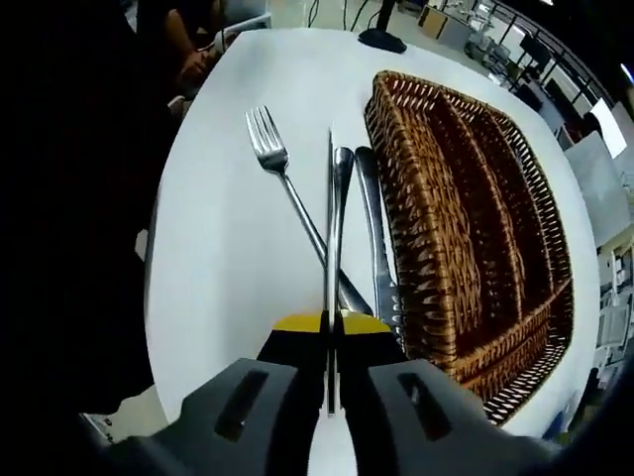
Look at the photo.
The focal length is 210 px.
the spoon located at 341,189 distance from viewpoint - 167mm.
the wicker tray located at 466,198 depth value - 171mm.
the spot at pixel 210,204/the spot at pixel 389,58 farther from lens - The spot at pixel 389,58.
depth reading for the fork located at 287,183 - 165mm.
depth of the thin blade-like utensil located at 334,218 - 158mm.
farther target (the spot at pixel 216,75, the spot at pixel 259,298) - The spot at pixel 216,75.
